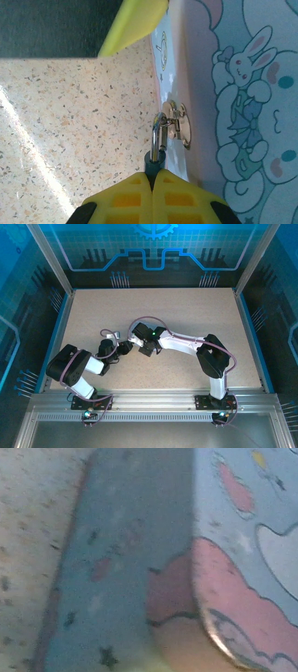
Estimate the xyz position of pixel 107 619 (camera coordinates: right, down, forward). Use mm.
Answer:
(-11, 16, 95)

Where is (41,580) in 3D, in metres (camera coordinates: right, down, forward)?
(-0.039, 0.008, 0.134)

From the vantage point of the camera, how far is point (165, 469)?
10.5 centimetres

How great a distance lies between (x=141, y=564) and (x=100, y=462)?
8.3cm

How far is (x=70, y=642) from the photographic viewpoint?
0.106 metres

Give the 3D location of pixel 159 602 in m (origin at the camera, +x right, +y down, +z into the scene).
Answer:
(0.002, 0.010, 0.079)

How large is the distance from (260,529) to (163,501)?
2.9 cm

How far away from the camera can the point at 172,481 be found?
98mm

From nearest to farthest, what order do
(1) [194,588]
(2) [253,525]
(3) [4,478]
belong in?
(1) [194,588], (2) [253,525], (3) [4,478]

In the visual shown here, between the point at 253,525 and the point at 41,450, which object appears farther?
the point at 41,450

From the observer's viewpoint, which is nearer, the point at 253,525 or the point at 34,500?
the point at 253,525

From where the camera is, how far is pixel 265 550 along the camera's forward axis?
0.320 feet

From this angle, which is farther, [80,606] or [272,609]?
[80,606]

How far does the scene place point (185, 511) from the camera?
0.086m

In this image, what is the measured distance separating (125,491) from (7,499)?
48 millimetres

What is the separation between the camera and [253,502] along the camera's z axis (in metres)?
0.105

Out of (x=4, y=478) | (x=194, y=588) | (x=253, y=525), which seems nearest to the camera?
(x=194, y=588)

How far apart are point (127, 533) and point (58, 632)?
40 millimetres

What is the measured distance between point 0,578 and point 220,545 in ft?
0.259

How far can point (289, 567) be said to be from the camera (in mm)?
103

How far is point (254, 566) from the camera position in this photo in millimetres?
90

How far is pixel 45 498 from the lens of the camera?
15.2 centimetres
